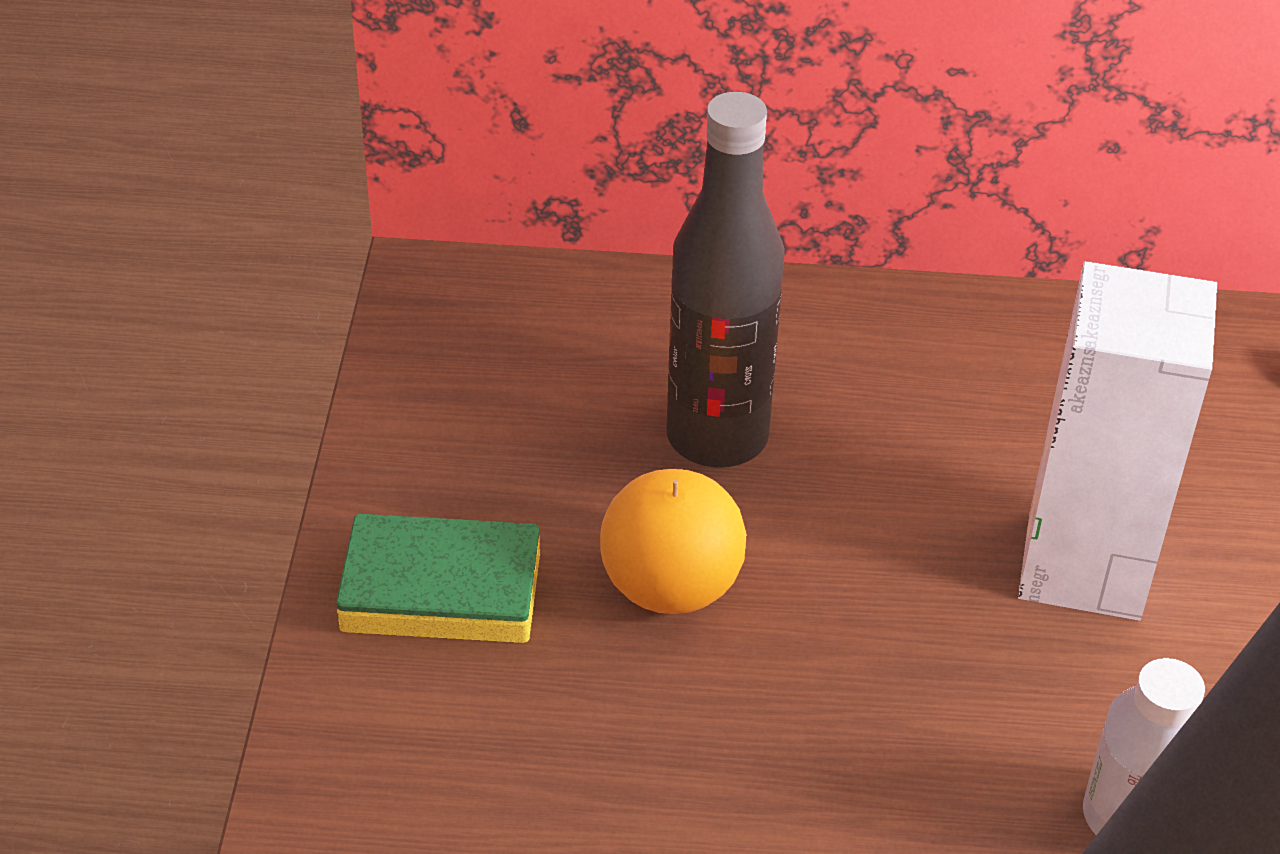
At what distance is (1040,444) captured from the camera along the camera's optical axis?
4.121 ft

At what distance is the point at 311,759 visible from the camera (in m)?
1.090

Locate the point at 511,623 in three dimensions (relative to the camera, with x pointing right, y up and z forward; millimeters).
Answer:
(-67, -103, 1133)

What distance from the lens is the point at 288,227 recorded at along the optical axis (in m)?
2.505

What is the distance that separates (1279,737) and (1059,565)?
645mm

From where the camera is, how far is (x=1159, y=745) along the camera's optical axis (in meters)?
1.006

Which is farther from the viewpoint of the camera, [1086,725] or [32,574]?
[32,574]

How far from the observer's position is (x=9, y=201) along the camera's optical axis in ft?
8.300

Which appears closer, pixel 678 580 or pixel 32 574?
pixel 678 580

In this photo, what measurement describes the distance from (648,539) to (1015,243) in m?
0.413

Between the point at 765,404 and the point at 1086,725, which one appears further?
the point at 765,404

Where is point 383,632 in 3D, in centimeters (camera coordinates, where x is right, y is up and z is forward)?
(-13.6, -10.9, 114.4)

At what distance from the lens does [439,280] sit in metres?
1.348

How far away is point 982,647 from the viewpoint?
45.22 inches

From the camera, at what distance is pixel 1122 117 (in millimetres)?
1325

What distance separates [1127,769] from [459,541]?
370mm

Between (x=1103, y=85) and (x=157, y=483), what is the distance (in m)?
1.222
